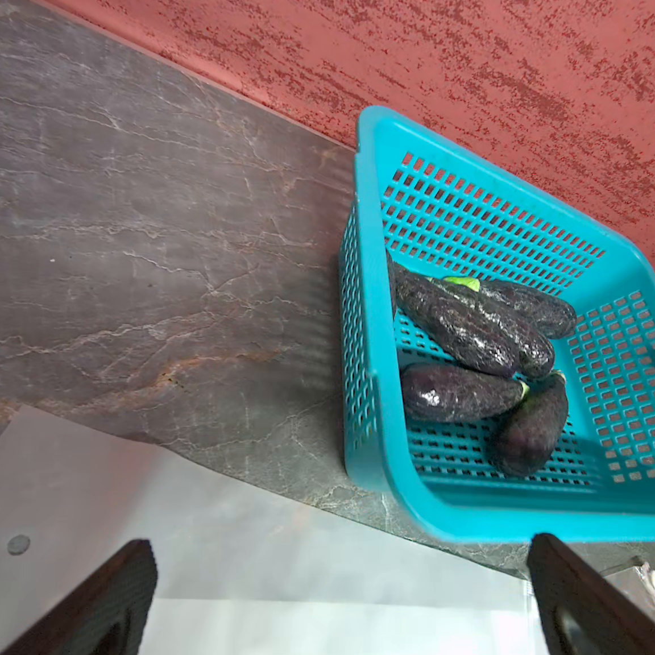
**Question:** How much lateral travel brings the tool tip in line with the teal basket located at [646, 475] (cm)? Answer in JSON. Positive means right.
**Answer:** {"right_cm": 27.8}

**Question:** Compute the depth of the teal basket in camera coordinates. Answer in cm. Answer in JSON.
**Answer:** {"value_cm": 34.7}

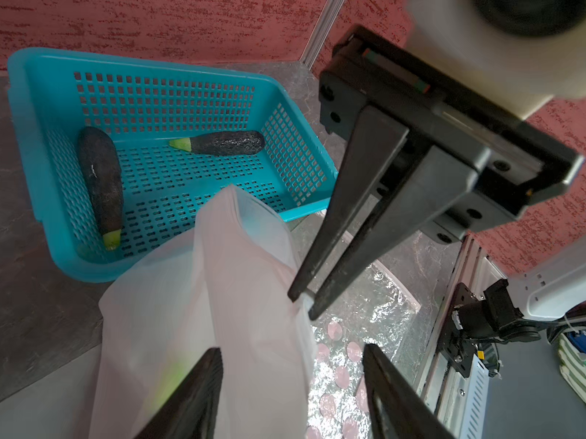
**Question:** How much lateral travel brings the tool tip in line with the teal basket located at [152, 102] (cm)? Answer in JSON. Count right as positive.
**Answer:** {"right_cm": -20.4}

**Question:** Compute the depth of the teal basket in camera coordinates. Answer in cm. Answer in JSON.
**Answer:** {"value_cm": 35.9}

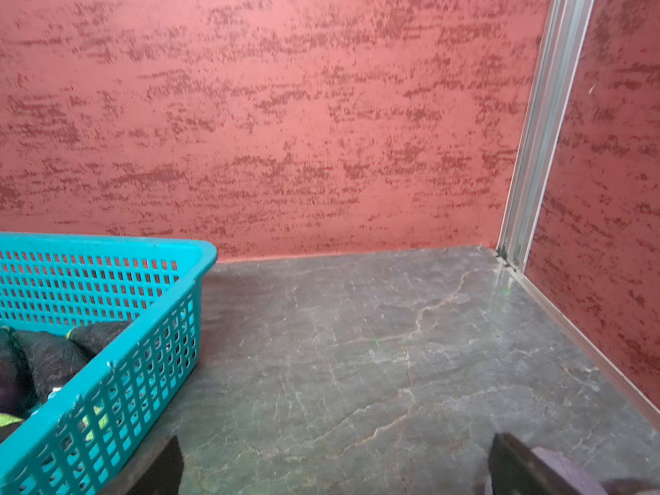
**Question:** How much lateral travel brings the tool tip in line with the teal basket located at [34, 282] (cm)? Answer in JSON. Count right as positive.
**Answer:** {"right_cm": -33.6}

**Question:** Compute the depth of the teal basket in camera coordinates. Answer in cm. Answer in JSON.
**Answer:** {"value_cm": 35.1}

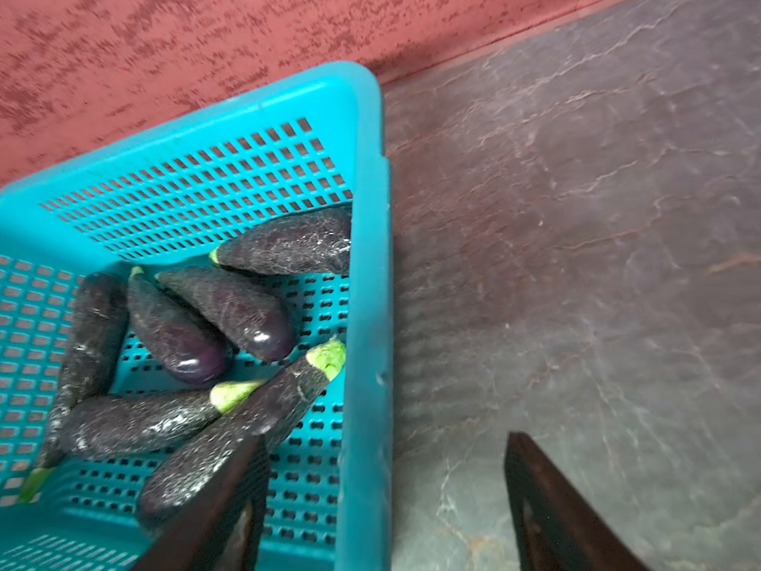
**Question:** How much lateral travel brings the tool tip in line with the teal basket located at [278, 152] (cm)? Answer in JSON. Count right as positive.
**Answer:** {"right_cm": -6.7}

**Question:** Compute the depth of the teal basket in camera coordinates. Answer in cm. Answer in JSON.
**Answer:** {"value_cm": 22.2}

